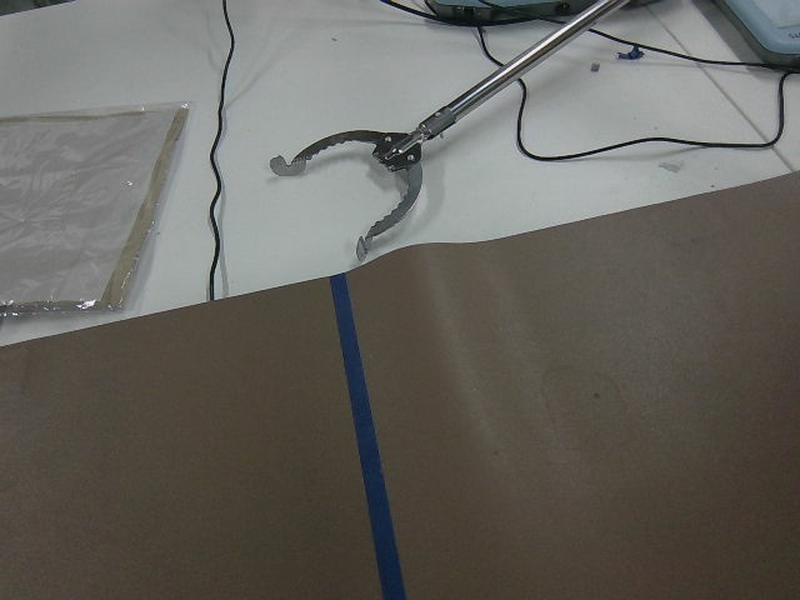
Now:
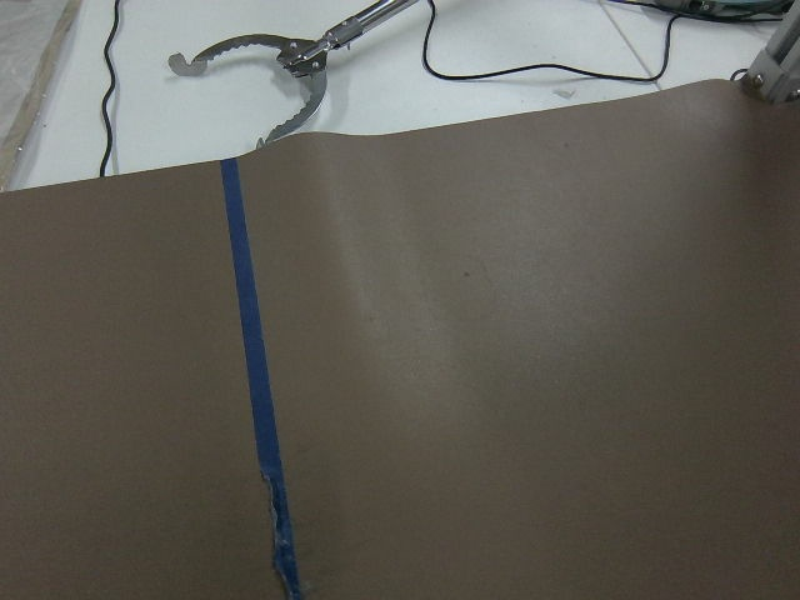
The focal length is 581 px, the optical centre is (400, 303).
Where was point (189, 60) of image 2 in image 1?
[289, 161]
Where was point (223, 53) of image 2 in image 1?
[320, 151]
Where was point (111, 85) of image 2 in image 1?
[217, 189]
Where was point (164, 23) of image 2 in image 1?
[264, 125]
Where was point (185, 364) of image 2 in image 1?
[306, 503]
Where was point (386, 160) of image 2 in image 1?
[498, 268]
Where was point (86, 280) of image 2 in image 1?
[206, 410]
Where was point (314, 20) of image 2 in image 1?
[407, 108]
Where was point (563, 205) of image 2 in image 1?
[697, 310]
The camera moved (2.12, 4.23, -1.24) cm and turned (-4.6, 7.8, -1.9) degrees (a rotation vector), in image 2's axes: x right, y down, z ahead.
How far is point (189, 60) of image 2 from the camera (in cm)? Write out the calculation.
In image 1: (289, 161)
Lens distortion: small
Without the rotation = (289, 161) rotated by (4.6, -7.8, 1.9) degrees = (206, 99)
Parallax in y = 99 - 60 = 39 px
Pixels from centre = 99 - 303 = -204 px
Depth = (focal length * move down - pixels from centre * move ahead) / parallax = (581 * 4.23 - (-204) * (-1.24)) / 39 = (2457.63 - 252.96) / 39 = 2204.67 / 39 = 56.5 cm
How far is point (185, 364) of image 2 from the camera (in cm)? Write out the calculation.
In image 1: (306, 503)
Lens distortion: small
Without the rotation = (306, 503) rotated by (4.6, -7.8, 1.9) degrees = (220, 453)
Parallax in y = 453 - 364 = 89 px
Pixels from centre = 453 - 303 = 150 px
Depth = (focal length * move down - pixels from centre * move ahead) / parallax = (581 * 4.23 - 150 * (-1.24)) / 89 = (2457.63 - (-186)) / 89 = 2643.63 / 89 = 29.7 cm
